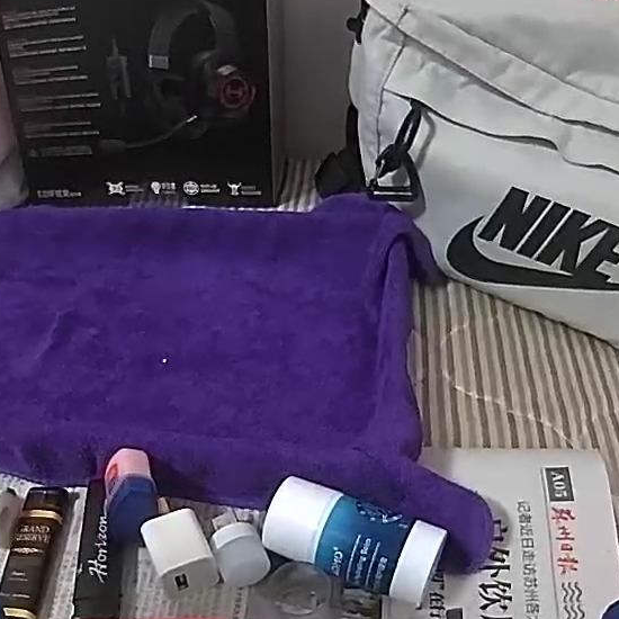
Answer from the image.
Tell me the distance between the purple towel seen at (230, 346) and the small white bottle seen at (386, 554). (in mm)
Around 179 millimetres, point to point.
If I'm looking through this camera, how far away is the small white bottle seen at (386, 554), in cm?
27.9 centimetres.
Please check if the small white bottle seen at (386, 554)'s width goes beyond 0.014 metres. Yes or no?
Yes
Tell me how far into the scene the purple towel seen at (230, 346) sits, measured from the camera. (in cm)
The purple towel seen at (230, 346) sits about 40.8 centimetres away.
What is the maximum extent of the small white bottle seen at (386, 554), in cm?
It's about 7.5 centimetres long.
